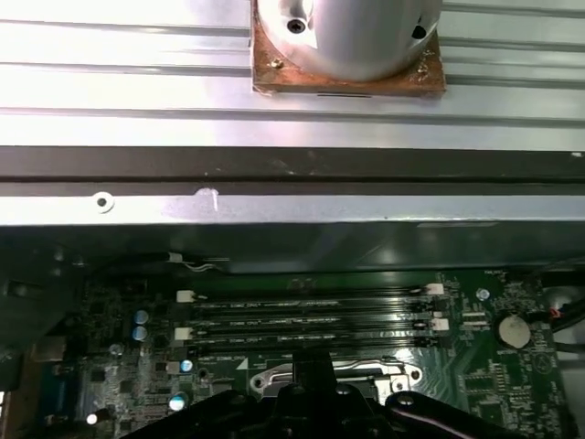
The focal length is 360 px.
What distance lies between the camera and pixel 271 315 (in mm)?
219

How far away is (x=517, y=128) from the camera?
297 millimetres

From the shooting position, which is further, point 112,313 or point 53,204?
point 112,313

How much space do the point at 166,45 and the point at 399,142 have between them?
0.201 m

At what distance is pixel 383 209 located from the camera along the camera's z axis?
8.6cm

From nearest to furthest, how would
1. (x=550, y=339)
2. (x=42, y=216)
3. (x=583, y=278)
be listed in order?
(x=42, y=216)
(x=550, y=339)
(x=583, y=278)

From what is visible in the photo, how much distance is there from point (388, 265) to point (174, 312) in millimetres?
128

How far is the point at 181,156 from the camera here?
0.274ft

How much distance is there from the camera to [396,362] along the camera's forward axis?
0.712 feet

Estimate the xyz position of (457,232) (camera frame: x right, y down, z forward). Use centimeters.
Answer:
(6.7, 0.4, 14.6)

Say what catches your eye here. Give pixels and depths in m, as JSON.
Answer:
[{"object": "case wall", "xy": [275, 206], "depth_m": 0.084}]

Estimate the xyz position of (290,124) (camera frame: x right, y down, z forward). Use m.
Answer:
(0.000, -0.076, 0.281)

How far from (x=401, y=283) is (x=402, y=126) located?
0.132 metres

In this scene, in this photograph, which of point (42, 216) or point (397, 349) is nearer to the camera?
point (42, 216)

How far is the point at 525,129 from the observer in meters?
0.297

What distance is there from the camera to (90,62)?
0.901 feet

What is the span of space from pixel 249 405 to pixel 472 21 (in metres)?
0.364

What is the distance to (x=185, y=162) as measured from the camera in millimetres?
83
